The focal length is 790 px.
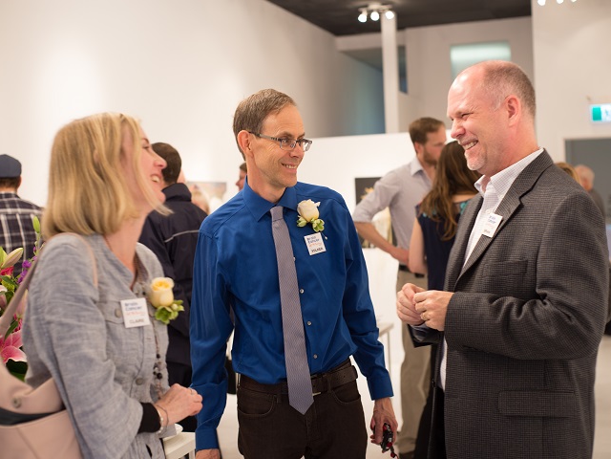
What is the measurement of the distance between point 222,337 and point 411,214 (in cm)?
311

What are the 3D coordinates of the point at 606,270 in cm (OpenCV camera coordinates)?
(77, 10, 201)

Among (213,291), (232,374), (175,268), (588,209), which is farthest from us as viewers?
(232,374)

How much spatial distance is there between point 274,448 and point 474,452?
23.2 inches

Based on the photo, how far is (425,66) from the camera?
45.4 ft

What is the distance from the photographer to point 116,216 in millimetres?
1721

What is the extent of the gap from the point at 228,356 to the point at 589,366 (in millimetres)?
3820

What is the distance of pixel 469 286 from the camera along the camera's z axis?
2.19m

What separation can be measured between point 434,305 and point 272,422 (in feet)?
2.01

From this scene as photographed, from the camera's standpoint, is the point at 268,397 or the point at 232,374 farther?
the point at 232,374

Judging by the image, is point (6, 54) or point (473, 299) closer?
point (473, 299)

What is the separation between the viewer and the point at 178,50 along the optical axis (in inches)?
325

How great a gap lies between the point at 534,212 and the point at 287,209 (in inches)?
30.8

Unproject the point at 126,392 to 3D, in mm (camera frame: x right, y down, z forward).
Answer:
(-399, 362, 1745)

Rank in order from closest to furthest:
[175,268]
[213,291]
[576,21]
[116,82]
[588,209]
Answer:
[588,209] < [213,291] < [175,268] < [116,82] < [576,21]

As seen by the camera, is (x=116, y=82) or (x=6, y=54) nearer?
(x=6, y=54)

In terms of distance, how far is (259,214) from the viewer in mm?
2463

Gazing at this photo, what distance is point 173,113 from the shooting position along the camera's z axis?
8.11m

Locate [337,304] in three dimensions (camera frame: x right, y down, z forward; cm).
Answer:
(10, 24, 247)

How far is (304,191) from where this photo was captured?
2580 mm

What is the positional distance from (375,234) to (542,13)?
21.5ft

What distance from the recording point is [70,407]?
1601mm

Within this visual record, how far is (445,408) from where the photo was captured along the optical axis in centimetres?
224
